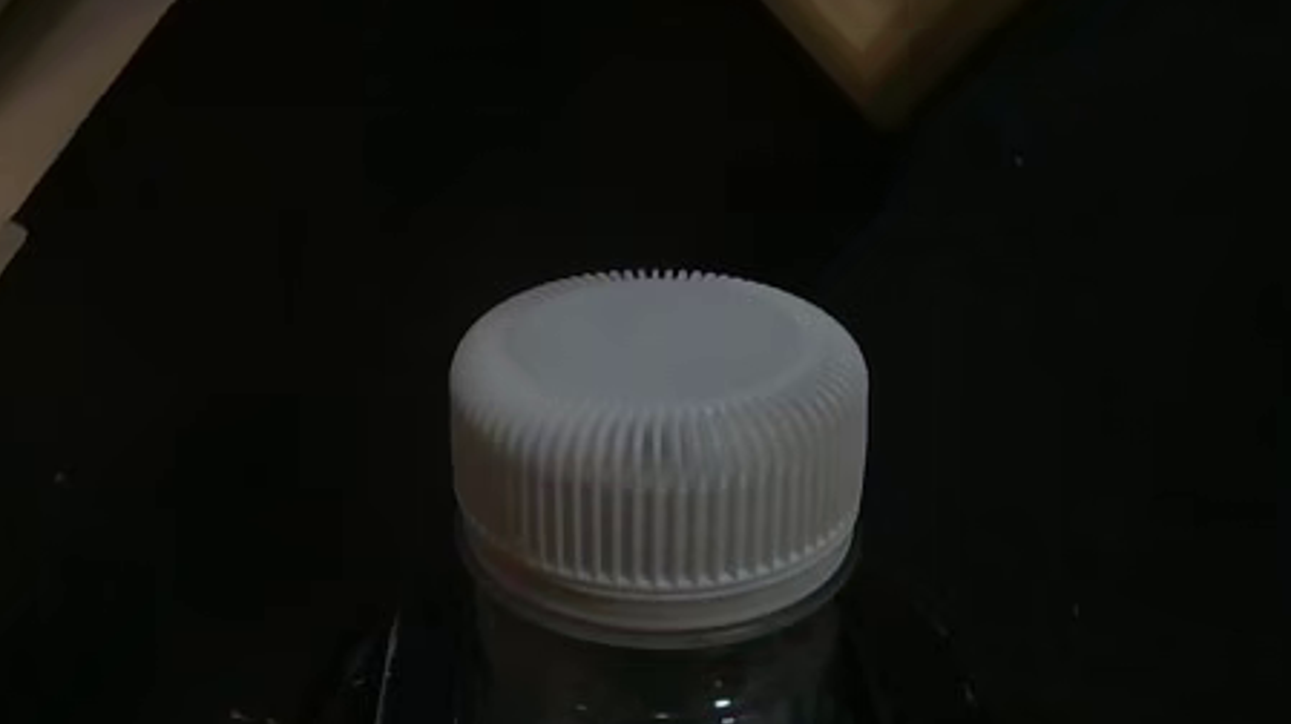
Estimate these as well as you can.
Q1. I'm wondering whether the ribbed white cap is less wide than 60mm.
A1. Yes

